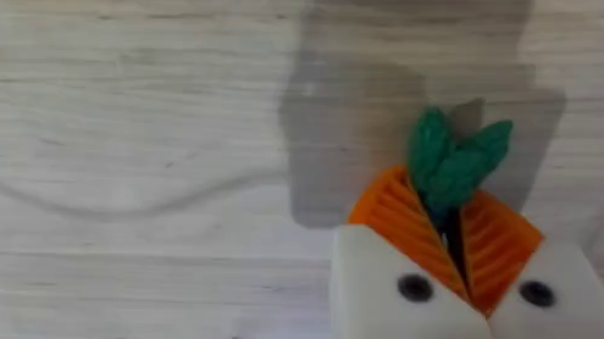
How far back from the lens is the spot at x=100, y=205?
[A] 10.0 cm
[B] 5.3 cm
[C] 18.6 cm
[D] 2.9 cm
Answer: C
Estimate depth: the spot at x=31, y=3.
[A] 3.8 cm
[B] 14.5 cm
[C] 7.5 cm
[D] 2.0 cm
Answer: B
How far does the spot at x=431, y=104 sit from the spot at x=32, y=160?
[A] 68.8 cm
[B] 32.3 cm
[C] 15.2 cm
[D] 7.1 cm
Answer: C
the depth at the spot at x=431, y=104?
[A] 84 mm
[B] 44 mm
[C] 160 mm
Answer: C
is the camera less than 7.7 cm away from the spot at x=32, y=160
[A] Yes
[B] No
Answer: B
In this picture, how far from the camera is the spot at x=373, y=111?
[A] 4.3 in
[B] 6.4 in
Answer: B
